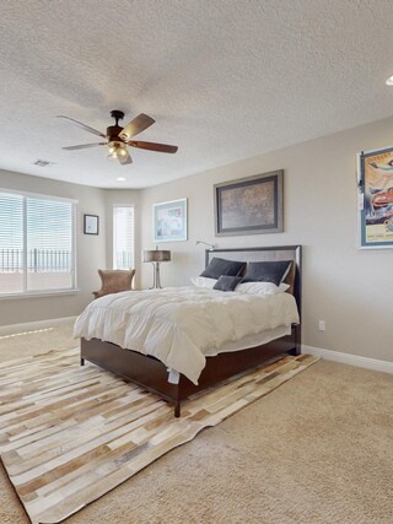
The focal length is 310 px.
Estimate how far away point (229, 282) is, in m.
3.799
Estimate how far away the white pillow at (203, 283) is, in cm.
429.7
